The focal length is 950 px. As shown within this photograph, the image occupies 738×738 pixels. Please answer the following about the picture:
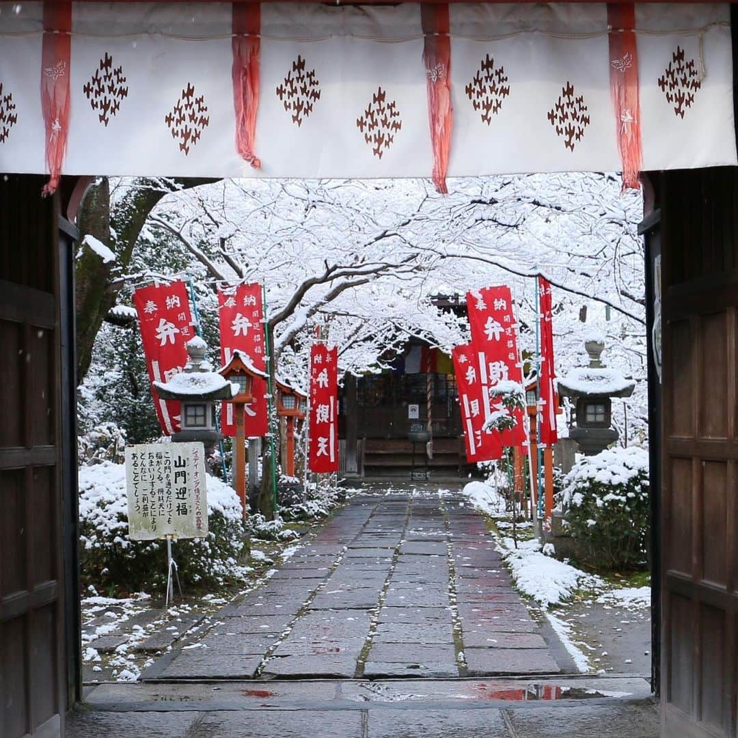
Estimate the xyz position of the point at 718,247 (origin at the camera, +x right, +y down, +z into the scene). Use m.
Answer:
(1.69, -0.59, 4.62)

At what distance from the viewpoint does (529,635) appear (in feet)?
27.8

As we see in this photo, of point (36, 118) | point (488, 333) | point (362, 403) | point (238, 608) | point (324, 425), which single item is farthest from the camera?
point (362, 403)

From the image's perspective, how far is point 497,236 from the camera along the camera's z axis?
14.7m

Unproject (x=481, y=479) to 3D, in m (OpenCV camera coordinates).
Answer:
(3.55, 3.49, 30.09)

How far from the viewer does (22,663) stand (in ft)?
14.8

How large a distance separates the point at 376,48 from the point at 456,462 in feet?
90.4

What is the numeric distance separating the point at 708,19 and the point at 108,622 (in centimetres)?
741

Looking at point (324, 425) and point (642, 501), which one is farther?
point (324, 425)

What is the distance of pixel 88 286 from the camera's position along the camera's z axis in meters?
11.5

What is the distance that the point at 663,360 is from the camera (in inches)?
199

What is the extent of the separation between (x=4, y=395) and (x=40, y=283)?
2.41 feet

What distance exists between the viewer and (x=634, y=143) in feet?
13.6

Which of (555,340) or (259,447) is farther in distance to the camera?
(555,340)

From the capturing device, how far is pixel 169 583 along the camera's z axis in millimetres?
9781

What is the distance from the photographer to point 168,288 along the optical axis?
1404 centimetres

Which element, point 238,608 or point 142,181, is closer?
point 238,608

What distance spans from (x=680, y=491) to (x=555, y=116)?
6.64 ft

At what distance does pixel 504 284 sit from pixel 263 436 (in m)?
5.47

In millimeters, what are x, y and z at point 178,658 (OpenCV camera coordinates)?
(-1539, 2332, 7676)

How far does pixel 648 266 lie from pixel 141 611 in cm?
612

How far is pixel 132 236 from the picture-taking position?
527 inches

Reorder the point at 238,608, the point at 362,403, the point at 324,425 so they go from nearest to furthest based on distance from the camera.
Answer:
the point at 238,608
the point at 324,425
the point at 362,403
